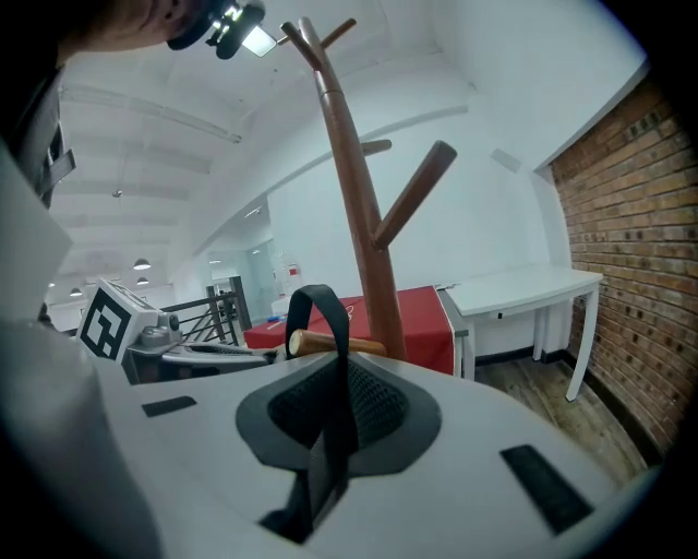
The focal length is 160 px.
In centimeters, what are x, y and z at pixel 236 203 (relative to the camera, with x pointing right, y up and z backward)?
(-155.2, 101.9, -198.6)

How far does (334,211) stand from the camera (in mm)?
1428

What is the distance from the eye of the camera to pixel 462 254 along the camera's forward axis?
1.036 m

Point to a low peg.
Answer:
(333, 345)

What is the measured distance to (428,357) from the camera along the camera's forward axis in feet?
1.640

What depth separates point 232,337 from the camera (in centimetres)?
227.0

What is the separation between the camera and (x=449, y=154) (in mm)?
100

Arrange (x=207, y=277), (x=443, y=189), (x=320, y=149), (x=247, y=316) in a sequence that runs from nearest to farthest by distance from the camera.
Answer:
(x=443, y=189) < (x=320, y=149) < (x=247, y=316) < (x=207, y=277)

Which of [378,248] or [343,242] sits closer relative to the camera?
[378,248]

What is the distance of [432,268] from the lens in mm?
1147

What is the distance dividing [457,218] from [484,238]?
23.9cm

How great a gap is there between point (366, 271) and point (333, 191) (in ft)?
4.823

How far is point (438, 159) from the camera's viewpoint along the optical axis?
102mm

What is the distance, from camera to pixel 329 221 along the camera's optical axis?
146.0 cm

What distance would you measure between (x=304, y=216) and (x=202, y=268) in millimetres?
3937

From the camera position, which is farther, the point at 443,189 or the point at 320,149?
the point at 320,149

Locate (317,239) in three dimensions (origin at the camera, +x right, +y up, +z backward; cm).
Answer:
(-26.8, 34.3, -153.9)

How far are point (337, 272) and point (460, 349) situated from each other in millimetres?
1173
